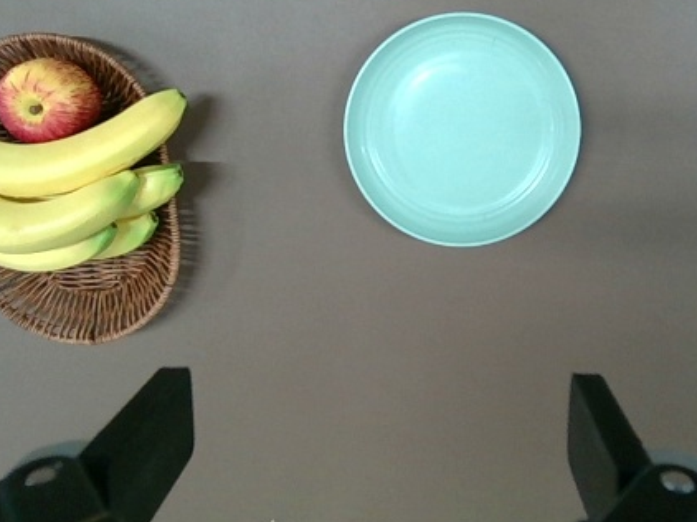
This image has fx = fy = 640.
The plate at (463, 129) width? About 19.9 centimeters.
